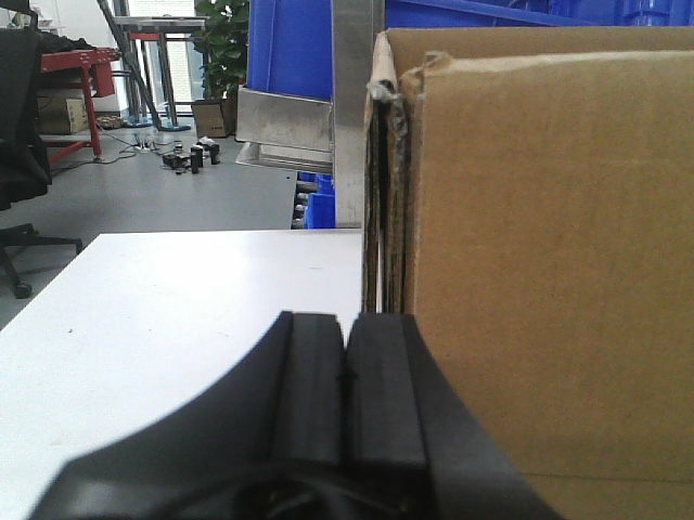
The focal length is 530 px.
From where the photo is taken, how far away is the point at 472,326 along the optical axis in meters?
0.169

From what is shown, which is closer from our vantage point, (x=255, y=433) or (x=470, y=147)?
(x=255, y=433)

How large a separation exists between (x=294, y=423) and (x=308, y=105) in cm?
68.0

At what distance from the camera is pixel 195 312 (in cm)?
54.2

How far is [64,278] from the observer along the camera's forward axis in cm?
61.0

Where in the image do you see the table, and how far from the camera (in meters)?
(162, 326), 0.520 meters

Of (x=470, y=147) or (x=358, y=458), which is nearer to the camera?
(x=358, y=458)

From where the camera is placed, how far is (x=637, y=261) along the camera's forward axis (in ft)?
0.518

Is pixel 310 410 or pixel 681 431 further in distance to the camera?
pixel 681 431

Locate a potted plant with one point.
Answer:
[225, 42]

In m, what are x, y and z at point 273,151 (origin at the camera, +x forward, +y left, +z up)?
(0.752, 0.085, 0.119)

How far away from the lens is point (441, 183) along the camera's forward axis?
151mm

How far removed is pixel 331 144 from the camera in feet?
2.414

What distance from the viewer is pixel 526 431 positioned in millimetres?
187

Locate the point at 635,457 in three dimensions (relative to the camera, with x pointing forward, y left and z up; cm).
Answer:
(19.0, -10.6, -7.8)

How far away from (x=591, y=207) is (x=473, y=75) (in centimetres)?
5.0

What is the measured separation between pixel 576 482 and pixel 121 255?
1.966ft

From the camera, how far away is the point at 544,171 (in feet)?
0.485

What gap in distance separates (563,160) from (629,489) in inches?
5.17
